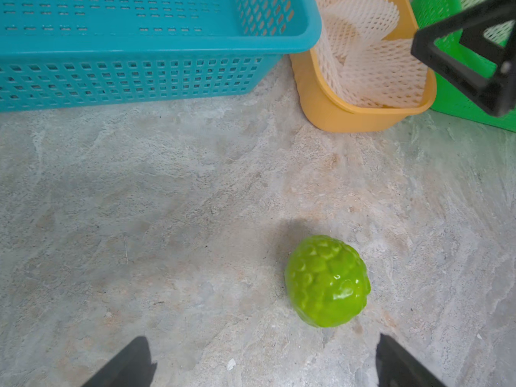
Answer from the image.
Question: does the gripper's pointing line pass within 5 centimeters of the apple
(Y/N)
Answer: N

Question: Robot, how far forward along the gripper's pointing direction is the apple from your fingertips?
Answer: ~9 centimeters

